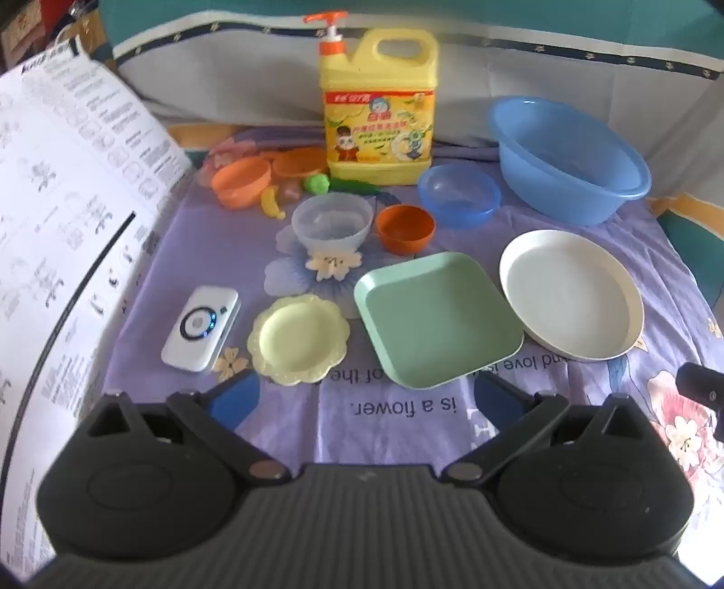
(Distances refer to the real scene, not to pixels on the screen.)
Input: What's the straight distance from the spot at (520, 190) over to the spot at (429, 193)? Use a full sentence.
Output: The spot at (429, 193) lies at a distance from the spot at (520, 190) of about 0.144 metres.
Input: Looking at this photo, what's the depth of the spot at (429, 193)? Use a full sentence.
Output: Judging by eye, the spot at (429, 193) is 0.415 metres from the camera.
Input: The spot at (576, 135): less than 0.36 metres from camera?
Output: No
